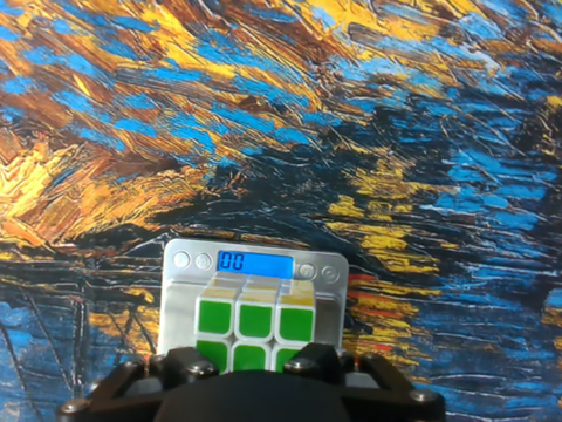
**Check which of the block at (255, 321) and the thin silver-grey scale at (255, 269) is farther from the camera. Return JSON.**
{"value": "thin silver-grey scale"}

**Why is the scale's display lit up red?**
It isn't red; the display is blue.

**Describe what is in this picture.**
A puzzle cube with green and yellow faces sits on a small silver digital scale, on a surface with a colorful painted pattern, with a black gripper at the bottom edge.

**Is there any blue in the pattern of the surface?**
Yes, there are many blue strokes.

